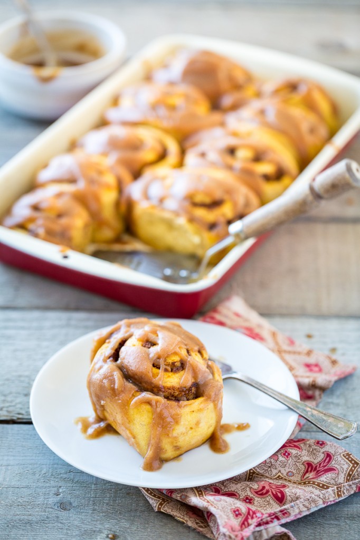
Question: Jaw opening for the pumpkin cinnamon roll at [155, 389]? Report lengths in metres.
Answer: Edge to edge, the pumpkin cinnamon roll at [155, 389] spans 0.096 meters.

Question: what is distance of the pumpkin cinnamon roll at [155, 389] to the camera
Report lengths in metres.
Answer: From the lens, the pumpkin cinnamon roll at [155, 389] is about 0.665 meters away.

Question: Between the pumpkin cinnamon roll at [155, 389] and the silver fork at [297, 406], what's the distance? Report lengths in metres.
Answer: The real-world distance between the pumpkin cinnamon roll at [155, 389] and the silver fork at [297, 406] is approximately 0.103 meters.

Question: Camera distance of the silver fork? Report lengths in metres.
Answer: The distance from the camera to the silver fork comes out to 0.696 meters.

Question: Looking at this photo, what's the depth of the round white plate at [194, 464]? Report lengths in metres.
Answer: Along the camera's viewing axis, the round white plate at [194, 464] is 0.669 meters out.

